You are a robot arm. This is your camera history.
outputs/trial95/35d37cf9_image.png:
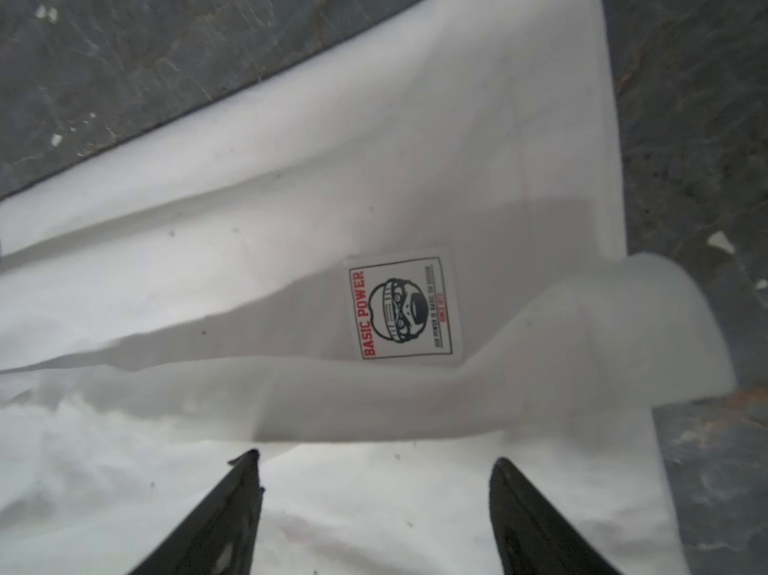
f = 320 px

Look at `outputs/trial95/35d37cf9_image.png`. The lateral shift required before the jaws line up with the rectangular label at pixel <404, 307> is 11 mm right.
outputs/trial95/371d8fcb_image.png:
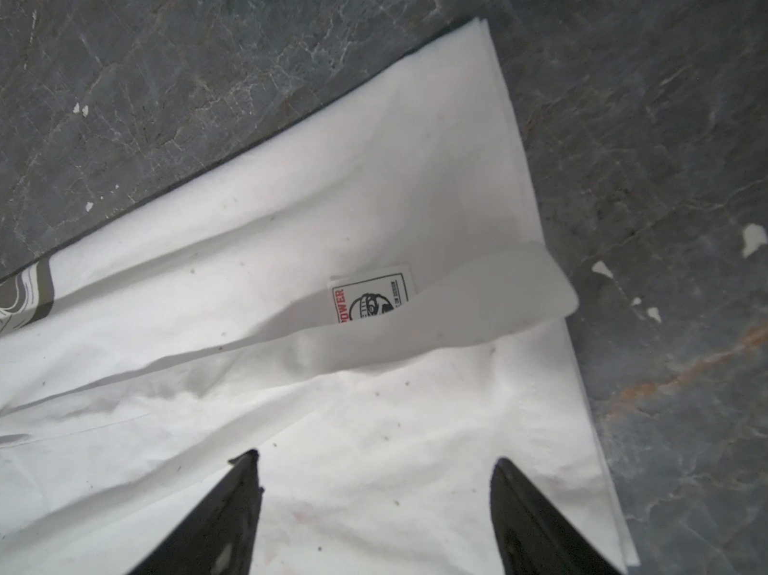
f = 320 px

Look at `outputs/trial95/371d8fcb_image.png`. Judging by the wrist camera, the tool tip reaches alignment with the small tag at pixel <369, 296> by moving up.
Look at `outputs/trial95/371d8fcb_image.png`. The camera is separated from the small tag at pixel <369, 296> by 152 mm.
